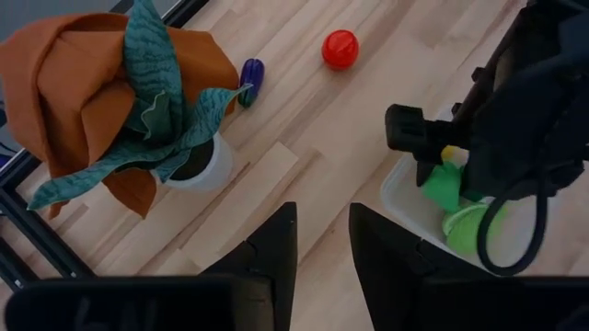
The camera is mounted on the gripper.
The spot at (508, 113) has a depth from the camera of 182 mm.
The nearer to the camera, of the spot at (270, 28) and the spot at (502, 108), is the spot at (502, 108).
Measured from the camera, the spot at (335, 142) is 439 mm away.
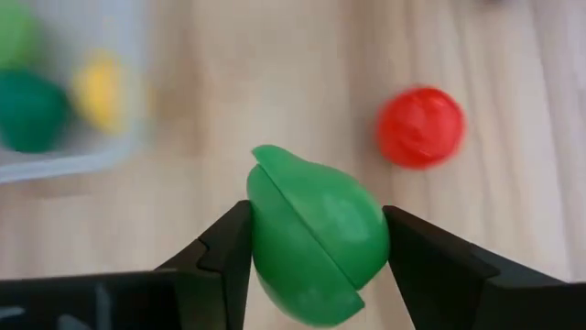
The spot at (346, 99) has a depth from the camera of 223 mm.
The nearer to the camera, of the spot at (488, 145) and the spot at (309, 198), is the spot at (309, 198).
Measured from the camera, the spot at (531, 244) is 214 mm away.
